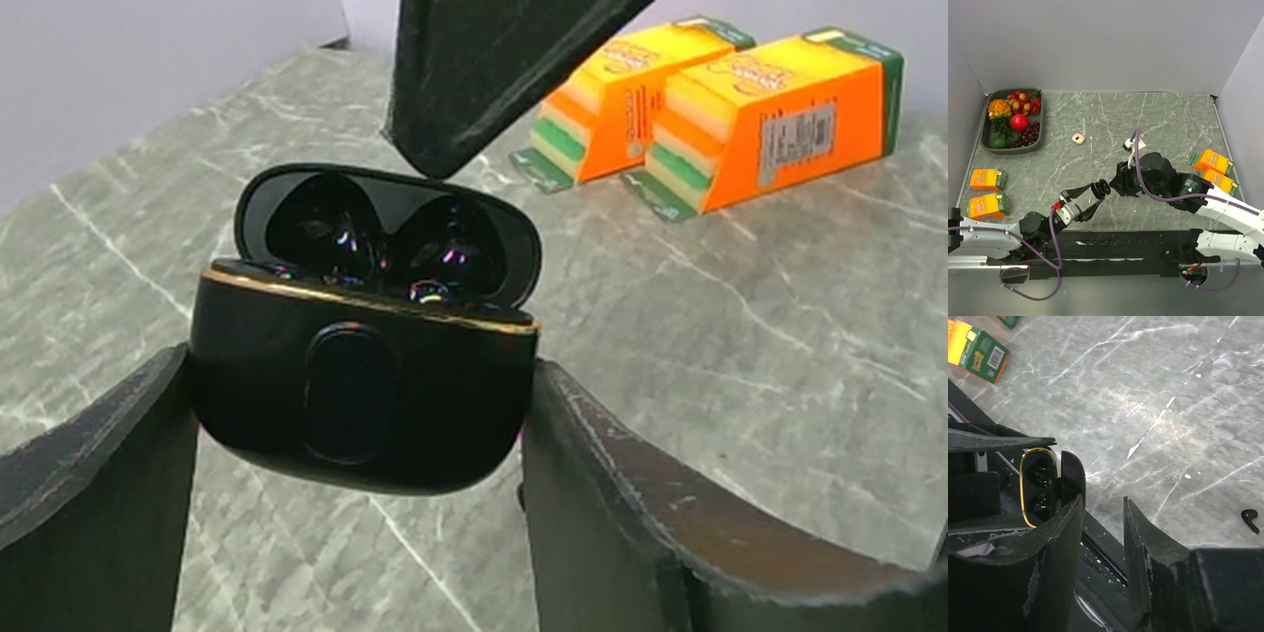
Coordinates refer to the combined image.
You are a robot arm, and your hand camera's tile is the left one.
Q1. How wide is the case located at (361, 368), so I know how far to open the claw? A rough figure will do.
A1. 51 mm

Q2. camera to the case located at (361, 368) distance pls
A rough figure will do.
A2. 131 mm

